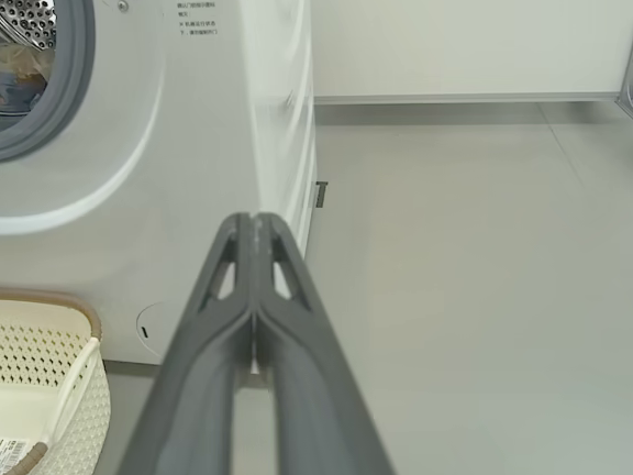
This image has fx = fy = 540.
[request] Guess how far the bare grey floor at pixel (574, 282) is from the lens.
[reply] 80.6 centimetres
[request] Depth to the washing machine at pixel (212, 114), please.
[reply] 43.3 centimetres
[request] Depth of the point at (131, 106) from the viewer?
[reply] 44.8 centimetres
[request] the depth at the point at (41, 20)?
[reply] 55.2 centimetres
